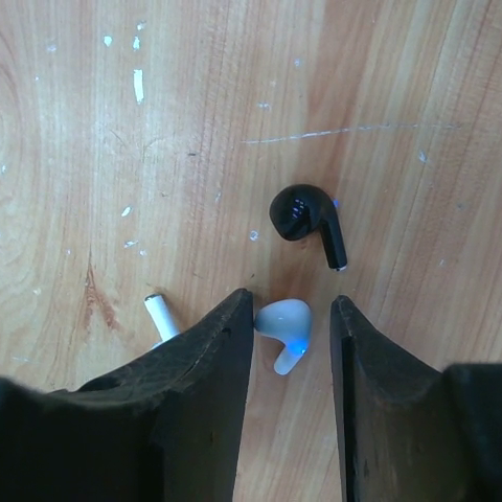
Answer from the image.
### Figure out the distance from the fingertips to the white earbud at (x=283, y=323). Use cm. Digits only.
0.7

